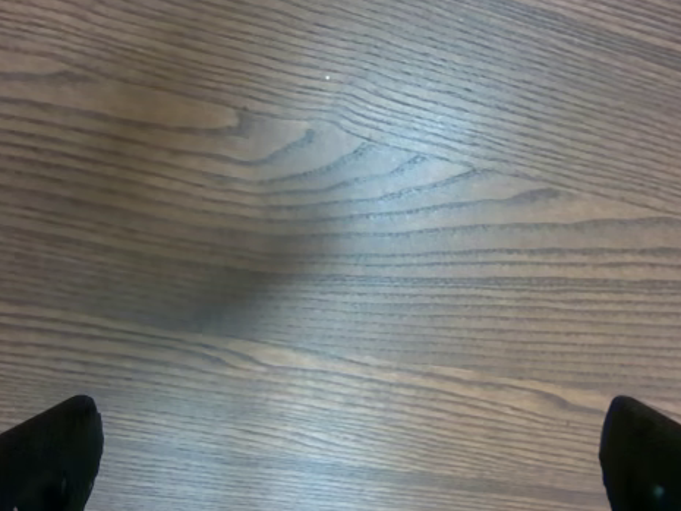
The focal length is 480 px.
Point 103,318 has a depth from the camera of 25.6 cm.
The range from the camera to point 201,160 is 24.6 cm.
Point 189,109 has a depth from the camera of 24.0 cm.
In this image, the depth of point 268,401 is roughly 27.9 cm.
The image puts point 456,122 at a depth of 25.9 cm.
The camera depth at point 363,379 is 28.4 cm.
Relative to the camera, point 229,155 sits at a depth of 24.7 cm.
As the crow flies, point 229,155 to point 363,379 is 15.0 cm.
